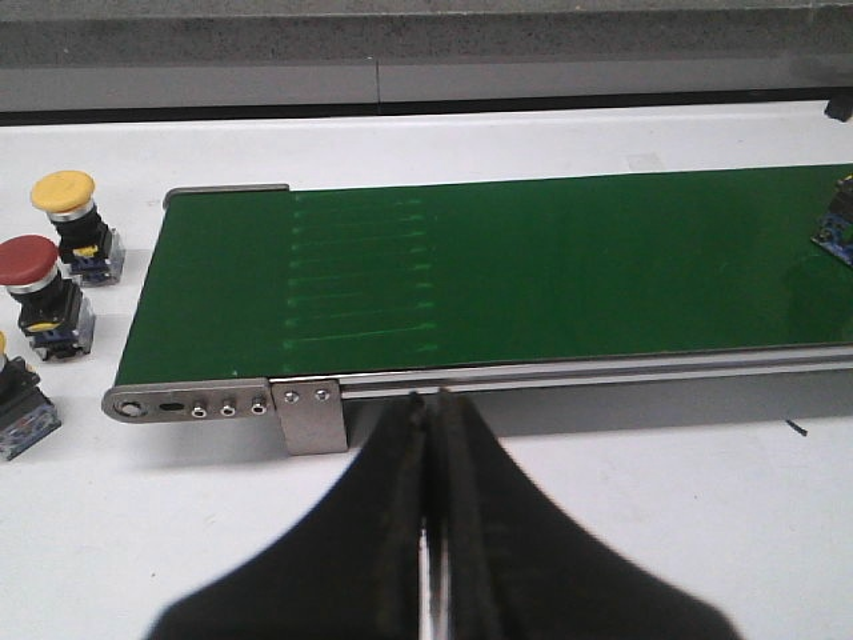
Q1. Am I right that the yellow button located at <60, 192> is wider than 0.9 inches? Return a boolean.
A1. true

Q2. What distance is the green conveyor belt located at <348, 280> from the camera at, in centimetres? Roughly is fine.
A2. Its depth is about 37 centimetres.

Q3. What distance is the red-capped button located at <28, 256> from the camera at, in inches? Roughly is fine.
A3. It's about 15 inches away.

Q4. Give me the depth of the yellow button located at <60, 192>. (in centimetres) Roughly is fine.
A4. Depth: 41 centimetres.

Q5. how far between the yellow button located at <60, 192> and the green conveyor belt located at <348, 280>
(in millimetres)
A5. ~197 millimetres

